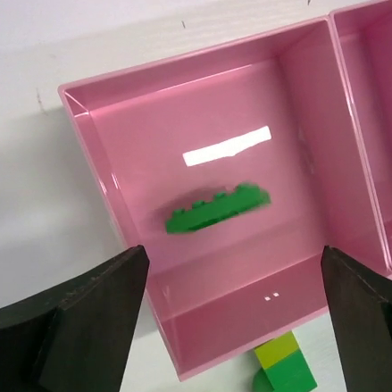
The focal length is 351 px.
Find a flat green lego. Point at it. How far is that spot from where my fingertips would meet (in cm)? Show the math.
Where the fingertips would meet: at (233, 254), depth ≈ 14.9 cm
Flat green lego: at (217, 208), depth ≈ 21.5 cm
Forward = object depth - fingertip depth = 21.5 - 14.9 = 6.6 cm
Right of the fingertips ≈ -1.3 cm
Down from the fingertips ≈ -2.0 cm
Distance = sqrt(forward^2 + right^2 + down^2) = sqrt(6.6^2 + (-1.3)^2 + (-2.0)^2) = 7.0 cm
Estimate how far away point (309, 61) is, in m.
0.225
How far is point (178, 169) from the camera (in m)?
0.250
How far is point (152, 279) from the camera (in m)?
0.247
